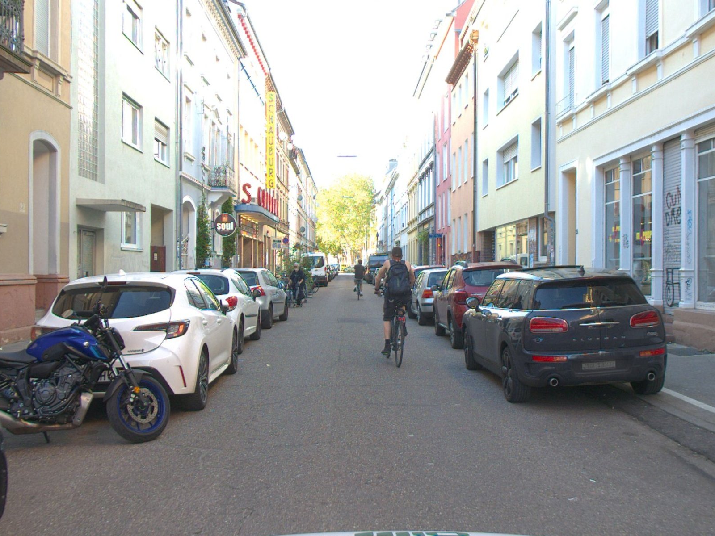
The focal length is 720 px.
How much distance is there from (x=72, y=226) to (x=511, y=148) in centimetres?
1623

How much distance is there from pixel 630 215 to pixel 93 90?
13686 millimetres

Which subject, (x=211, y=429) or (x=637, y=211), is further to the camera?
(x=637, y=211)

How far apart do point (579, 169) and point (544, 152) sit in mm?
2833

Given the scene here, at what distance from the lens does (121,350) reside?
640cm

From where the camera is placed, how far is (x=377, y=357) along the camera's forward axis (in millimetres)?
12125

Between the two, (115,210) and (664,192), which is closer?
(664,192)

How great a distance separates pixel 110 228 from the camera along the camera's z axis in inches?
720

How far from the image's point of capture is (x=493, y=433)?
262 inches

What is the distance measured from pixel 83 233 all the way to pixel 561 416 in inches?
510

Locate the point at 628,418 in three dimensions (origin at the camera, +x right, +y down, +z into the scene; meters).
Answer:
(2.83, 1.50, 7.48)

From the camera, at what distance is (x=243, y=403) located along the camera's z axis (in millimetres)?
8223

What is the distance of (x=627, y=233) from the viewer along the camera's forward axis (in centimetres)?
1552

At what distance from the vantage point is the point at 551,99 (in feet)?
66.6

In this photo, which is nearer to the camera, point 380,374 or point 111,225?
point 380,374

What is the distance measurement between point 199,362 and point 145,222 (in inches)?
591

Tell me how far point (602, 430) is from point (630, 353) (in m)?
1.15

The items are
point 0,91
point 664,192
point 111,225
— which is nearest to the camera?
point 0,91

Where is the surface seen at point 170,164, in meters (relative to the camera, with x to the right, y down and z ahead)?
(-6.33, -3.35, 24.61)

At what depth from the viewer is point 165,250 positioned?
81.5 feet

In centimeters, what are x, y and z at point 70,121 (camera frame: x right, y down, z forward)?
(-618, -302, 1569)

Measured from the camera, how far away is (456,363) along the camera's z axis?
37.9 feet

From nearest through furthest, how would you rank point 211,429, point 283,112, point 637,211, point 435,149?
point 211,429 < point 637,211 < point 435,149 < point 283,112
